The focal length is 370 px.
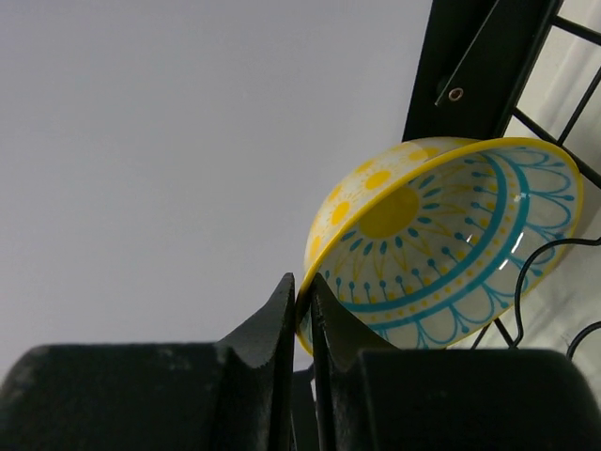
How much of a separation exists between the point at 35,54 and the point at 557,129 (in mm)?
278

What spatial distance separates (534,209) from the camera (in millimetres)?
154

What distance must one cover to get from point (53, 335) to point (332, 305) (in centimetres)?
52.5

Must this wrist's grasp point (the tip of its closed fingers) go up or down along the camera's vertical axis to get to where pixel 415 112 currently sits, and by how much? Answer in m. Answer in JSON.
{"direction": "up", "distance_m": 0.067}

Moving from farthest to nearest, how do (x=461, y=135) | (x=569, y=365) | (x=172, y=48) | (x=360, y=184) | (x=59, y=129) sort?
(x=59, y=129)
(x=172, y=48)
(x=461, y=135)
(x=360, y=184)
(x=569, y=365)

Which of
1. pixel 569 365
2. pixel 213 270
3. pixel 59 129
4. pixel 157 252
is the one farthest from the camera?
pixel 213 270

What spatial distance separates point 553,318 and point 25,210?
38.2 centimetres

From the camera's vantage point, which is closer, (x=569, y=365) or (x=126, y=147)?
(x=569, y=365)

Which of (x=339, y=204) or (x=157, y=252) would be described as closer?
(x=339, y=204)

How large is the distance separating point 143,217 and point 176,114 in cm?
12.0

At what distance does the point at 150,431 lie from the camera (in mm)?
29

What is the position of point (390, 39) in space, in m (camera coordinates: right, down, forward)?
(0.055, -0.127, 0.243)

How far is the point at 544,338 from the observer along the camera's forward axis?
174 millimetres

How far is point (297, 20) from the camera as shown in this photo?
0.224 metres

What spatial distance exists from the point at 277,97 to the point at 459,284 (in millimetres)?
176

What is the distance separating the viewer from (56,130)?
254mm

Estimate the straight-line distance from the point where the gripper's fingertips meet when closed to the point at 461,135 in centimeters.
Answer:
9.5

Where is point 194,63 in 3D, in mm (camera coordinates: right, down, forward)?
(-72, -107, 234)

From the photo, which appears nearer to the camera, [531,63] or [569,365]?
[569,365]

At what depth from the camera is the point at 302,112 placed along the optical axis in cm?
27.7

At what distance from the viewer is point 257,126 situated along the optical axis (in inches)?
11.05

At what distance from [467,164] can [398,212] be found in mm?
39

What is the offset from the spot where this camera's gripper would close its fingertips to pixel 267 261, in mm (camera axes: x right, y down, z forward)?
(-46, 18, 284)

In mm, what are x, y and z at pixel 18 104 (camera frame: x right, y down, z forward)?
(-187, -82, 235)

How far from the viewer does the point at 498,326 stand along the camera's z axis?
0.662 ft

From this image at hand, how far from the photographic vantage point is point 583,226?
14.9 cm

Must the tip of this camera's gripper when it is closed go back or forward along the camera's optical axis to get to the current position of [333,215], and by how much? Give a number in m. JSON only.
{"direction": "back", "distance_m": 0.020}
